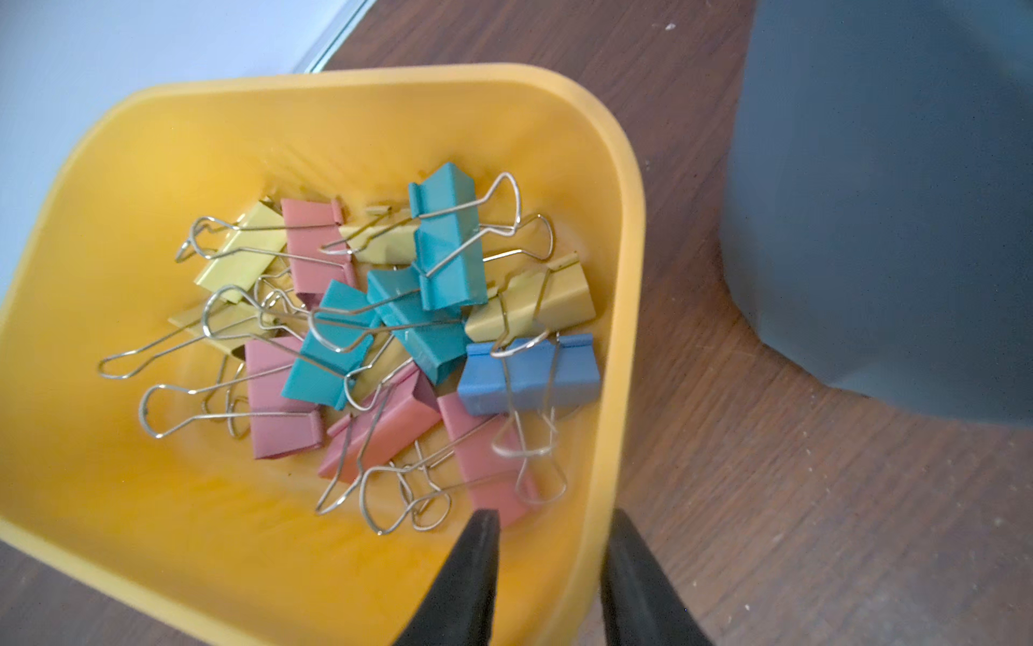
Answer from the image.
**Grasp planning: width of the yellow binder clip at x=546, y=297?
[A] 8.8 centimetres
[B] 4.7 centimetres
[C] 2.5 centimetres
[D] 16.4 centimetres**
[C] 2.5 centimetres

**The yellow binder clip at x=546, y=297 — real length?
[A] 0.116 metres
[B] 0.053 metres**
[B] 0.053 metres

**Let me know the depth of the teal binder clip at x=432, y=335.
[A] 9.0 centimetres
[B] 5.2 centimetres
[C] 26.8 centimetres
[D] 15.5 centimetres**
[D] 15.5 centimetres

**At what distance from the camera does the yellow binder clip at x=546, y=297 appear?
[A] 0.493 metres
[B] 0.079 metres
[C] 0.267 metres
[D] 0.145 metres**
[D] 0.145 metres

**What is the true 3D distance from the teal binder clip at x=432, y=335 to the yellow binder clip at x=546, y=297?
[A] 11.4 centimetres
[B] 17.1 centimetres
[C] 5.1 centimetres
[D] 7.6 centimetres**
[C] 5.1 centimetres

